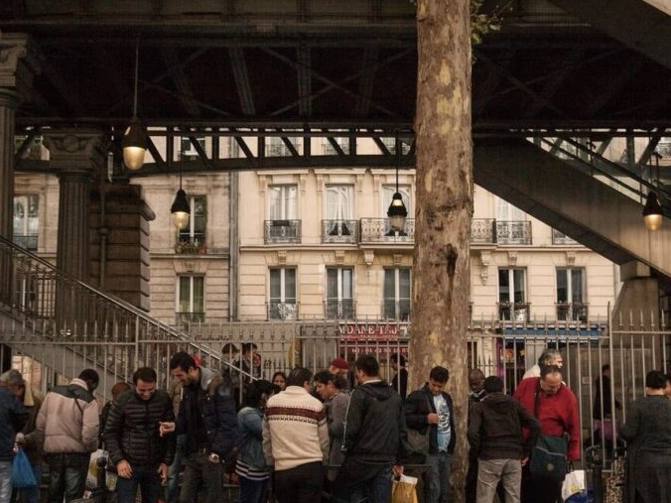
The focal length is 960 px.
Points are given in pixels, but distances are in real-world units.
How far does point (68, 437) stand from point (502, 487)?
4404 millimetres

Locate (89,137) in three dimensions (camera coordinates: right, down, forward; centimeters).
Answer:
(-557, -259, 2192)

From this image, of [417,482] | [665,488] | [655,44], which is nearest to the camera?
[665,488]

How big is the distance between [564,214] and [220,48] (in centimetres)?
847

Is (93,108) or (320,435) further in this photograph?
(93,108)

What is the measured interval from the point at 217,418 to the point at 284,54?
12.0 m

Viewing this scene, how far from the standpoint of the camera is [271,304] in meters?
44.8

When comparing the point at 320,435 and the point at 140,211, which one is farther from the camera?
the point at 140,211

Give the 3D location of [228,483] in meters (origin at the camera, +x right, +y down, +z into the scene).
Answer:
(-1.33, 2.89, 11.86)

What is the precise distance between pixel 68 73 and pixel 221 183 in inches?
1011

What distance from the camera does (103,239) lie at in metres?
25.2

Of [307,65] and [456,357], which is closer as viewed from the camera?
[456,357]

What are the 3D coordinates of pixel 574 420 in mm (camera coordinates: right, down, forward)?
(2400, 1696, 9579)

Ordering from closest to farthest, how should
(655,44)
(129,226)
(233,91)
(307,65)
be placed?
(655,44)
(307,65)
(233,91)
(129,226)

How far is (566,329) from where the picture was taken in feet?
47.2

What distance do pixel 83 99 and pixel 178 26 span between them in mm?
6150

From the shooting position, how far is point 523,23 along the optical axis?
15.4 metres

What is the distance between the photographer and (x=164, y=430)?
834 cm

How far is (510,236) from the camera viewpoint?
4512 centimetres

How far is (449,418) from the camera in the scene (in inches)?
387

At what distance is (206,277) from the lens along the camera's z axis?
44.9 meters

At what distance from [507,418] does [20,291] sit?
976cm

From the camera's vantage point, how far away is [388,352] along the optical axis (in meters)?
13.5
